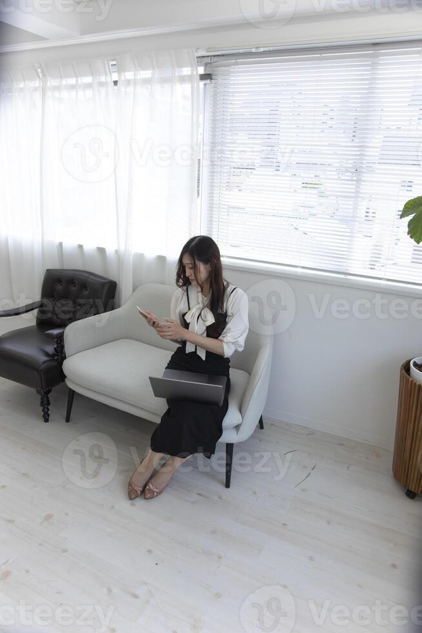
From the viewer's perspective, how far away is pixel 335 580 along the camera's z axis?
1.70 m

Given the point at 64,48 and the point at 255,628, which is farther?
the point at 64,48

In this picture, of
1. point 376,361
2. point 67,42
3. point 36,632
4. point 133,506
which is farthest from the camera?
point 67,42

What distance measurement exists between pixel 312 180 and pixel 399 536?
189cm

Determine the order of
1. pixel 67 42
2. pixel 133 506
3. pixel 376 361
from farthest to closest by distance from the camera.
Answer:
1. pixel 67 42
2. pixel 376 361
3. pixel 133 506

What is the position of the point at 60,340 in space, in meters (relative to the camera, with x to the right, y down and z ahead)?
(-0.92, 0.14, 2.59)

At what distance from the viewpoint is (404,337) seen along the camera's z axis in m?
2.37

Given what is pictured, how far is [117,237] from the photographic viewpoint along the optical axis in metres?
3.00

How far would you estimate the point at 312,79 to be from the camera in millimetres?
2338

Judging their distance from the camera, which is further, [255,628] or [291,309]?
[291,309]

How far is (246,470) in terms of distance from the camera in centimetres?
232

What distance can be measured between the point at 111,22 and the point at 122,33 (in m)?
0.10

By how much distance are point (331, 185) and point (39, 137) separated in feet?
7.39

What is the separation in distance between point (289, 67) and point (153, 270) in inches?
59.3

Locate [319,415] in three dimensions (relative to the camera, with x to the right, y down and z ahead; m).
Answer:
(0.69, 0.63, 2.69)

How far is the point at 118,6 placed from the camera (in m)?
2.65

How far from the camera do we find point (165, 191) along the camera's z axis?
2773 millimetres

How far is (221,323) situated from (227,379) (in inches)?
11.8

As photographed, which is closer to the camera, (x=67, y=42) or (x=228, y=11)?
(x=228, y=11)

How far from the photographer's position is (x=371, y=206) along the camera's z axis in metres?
2.36

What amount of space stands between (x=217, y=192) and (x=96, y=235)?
102cm

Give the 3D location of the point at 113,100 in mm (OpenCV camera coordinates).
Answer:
(-662, -1461, 2859)

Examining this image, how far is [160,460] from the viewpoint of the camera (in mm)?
2354
